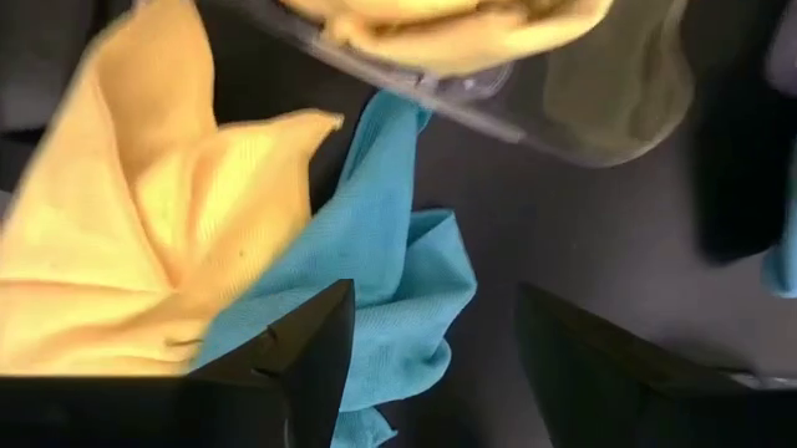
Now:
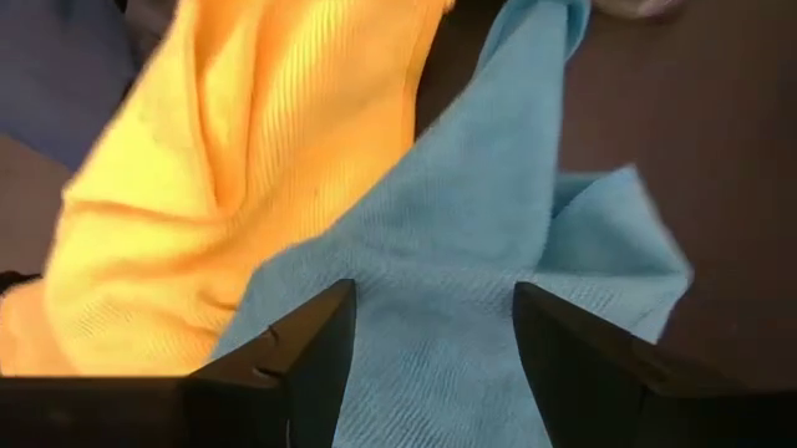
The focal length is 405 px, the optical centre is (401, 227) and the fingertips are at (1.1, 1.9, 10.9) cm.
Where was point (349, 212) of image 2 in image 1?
[273, 265]
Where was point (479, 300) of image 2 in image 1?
[370, 326]
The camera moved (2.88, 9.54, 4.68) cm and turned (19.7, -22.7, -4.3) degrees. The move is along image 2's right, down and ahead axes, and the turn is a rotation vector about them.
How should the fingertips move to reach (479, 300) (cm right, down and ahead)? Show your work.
In image 1: (370, 326)
Lens distortion: small
Without the rotation = (370, 326) rotated by (-19.7, 22.7, 4.3) degrees = (530, 510)
Parallax in y = 510 − 300 = 210 px
Pixels from centre = 510 − 227 = 283 px
Depth = (focal length × move down − pixels from centre × move ahead) / parallax = (405 × 9.54 − 283 × 4.68) / 210 = (3863.7 − 1324.44) / 210 = 2539.26 / 210 = 12.1 cm
Right of the camera = (x − centre x) × depth / focal length = (479 − 401) × 12.1 / 405 = 2.3 cm
Down from the camera = (y − centre y) × depth / focal length = (300 − 227) × 12.1 / 405 = 2.2 cm
From the fingertips = (right, down, depth) − fingertips = (2.3, 2.2, 12.1) − (1.1, 1.9, 10.9) = (1.2, 0.3, 1.2) cm
If I closed now, would that point be between the fingertips? maybe
